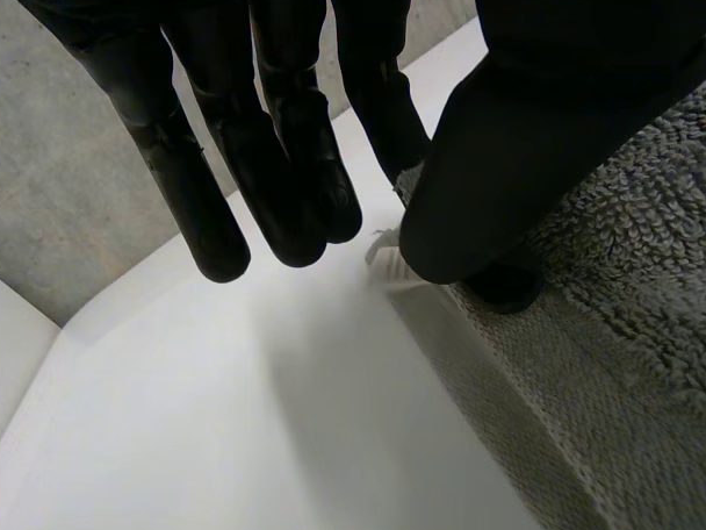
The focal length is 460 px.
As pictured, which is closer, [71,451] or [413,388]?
[413,388]

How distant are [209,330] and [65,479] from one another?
9.8 cm

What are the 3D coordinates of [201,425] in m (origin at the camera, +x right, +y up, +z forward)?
(-0.063, -0.067, 0.190)

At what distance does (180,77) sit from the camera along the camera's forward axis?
17.76 inches

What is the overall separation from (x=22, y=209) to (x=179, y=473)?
40.7 centimetres

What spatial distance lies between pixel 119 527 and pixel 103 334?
241 millimetres

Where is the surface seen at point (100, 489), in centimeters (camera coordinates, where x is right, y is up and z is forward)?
(-10.9, -9.7, 19.5)

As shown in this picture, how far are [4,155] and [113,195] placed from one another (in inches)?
3.84

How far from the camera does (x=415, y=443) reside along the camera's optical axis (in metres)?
0.13

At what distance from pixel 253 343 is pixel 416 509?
12.7 centimetres

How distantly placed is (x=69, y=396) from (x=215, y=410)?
172mm

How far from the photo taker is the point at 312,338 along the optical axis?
194 mm

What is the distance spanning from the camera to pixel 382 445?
13.2 cm

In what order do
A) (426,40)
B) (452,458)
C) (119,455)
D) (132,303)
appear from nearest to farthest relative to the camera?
(452,458) < (119,455) < (132,303) < (426,40)

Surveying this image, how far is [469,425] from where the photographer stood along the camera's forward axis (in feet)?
0.40

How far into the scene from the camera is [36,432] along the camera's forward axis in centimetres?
29.1

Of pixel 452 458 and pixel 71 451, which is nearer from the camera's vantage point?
pixel 452 458

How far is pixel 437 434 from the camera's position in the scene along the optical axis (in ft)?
0.41

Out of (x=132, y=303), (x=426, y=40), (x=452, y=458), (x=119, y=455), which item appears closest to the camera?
(x=452, y=458)

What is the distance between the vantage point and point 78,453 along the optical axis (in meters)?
0.23

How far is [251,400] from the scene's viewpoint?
0.604 ft

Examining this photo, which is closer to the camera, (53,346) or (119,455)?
(119,455)

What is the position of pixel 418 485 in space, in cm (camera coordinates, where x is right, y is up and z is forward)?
(1.7, -5.7, 11.7)
